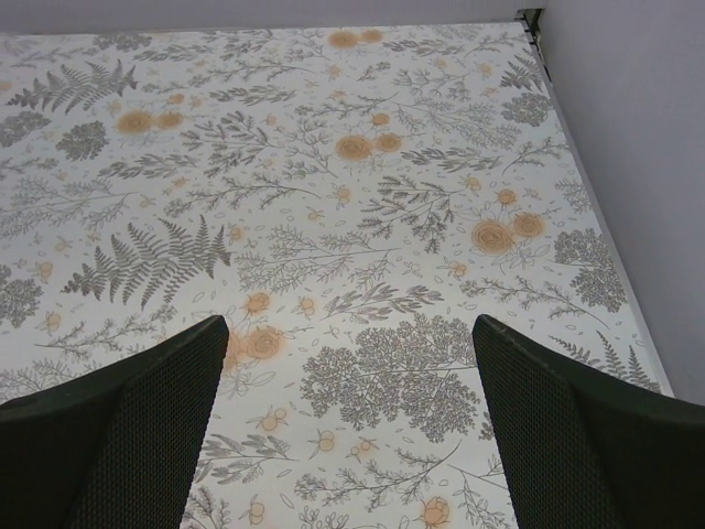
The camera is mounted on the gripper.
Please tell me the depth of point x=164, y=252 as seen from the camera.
418 mm
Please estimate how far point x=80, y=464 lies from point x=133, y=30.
695 mm
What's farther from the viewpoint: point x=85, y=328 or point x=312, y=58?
point x=312, y=58
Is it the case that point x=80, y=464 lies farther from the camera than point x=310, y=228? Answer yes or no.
no
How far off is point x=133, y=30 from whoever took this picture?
599 mm
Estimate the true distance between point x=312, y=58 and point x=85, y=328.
420 mm
